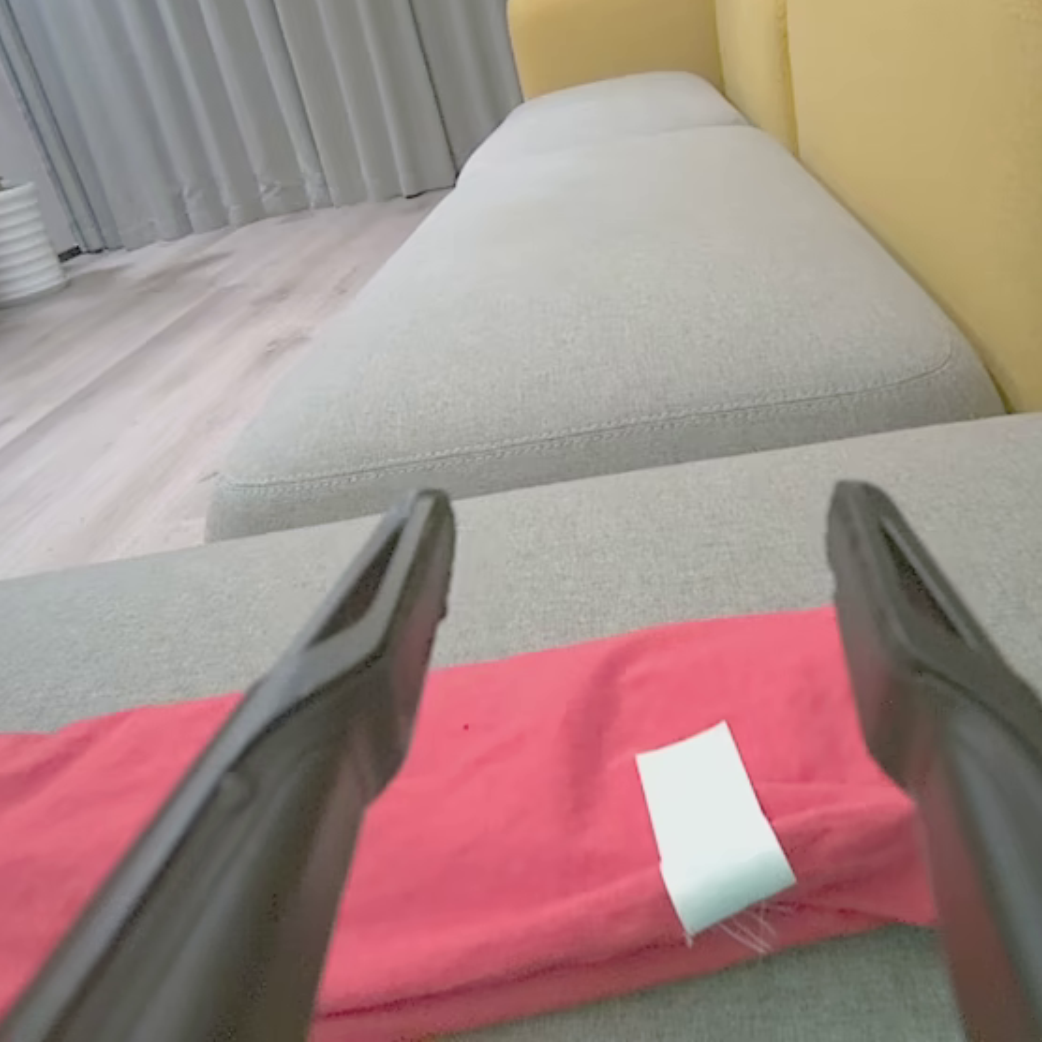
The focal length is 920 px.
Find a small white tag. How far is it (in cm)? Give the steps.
Pixel: (722, 857)
Edges: (658, 848), (757, 804)
Span in pixels = √((757 - 658)² + (848 - 804)²) = 108 px
Physical span ≈ 2.5 cm
Depth = focal length × physical span / span in pixels = 920 × 2.5 / 108 = 21.3 cm
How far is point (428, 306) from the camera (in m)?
0.78
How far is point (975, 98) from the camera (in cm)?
62.0
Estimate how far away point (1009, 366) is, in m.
0.62
